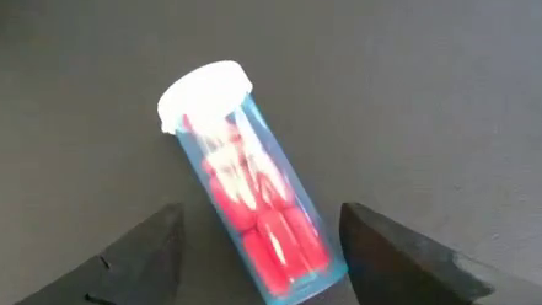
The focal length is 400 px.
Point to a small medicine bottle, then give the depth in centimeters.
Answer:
(255, 202), 10.1 centimeters

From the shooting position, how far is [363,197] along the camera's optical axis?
12.6 cm

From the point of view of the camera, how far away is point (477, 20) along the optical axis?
0.517 ft

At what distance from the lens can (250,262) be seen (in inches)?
4.01

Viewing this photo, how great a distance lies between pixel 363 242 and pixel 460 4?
4.52 inches

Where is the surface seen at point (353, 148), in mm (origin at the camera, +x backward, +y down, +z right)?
(-132, -1, 26)

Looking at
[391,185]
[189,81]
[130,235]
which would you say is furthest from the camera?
[391,185]

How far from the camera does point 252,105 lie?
0.11 metres

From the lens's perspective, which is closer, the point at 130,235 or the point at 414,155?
the point at 130,235

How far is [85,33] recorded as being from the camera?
134 millimetres

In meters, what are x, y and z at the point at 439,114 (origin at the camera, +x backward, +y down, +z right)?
(-0.141, -0.013, 0.057)

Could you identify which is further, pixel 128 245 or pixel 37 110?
pixel 37 110

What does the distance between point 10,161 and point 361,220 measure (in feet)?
0.34

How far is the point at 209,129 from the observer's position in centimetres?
10.5

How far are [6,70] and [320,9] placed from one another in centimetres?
11.3

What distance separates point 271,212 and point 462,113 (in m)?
0.08

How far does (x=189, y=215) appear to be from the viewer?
0.382 ft

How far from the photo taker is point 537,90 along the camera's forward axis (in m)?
0.15
